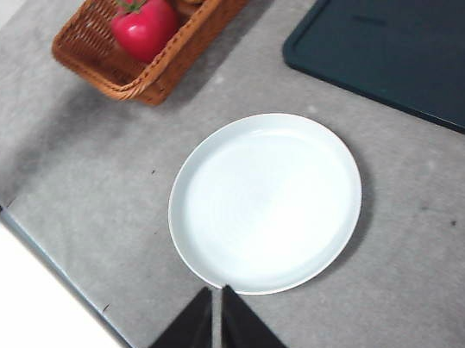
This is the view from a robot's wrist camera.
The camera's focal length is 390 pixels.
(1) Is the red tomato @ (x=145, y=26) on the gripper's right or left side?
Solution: Hmm, left.
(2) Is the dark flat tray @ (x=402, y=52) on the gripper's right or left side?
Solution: Hmm, right.
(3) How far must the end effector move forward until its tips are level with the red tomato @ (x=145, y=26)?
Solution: Roughly 396 millimetres ahead of the tips.
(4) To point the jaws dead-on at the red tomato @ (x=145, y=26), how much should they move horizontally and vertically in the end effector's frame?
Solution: Shift 81 millimetres left and 103 millimetres up.
